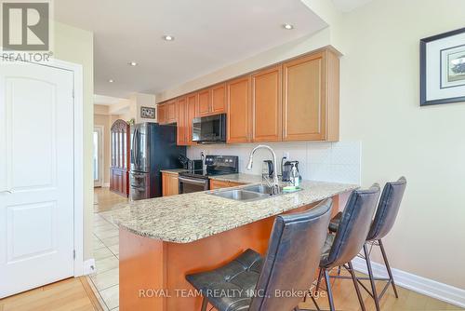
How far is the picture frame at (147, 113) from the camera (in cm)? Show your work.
Opposite edges: (140, 112), (155, 112)
Physical size: about 33.4 cm
Apparent size = 155 - 140 = 15 px
Focal length: about 230 px
Depth = focal length * physical size / apparent size = 230 * 33.4 / 15 = 512.1 cm
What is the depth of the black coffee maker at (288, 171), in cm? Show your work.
Opposite edges: (287, 160), (287, 181)
Physical size: about 25.6 cm
Apparent size = 181 - 160 = 21 px
Depth = focal length * physical size / apparent size = 230 * 25.6 / 21 = 280.4 cm
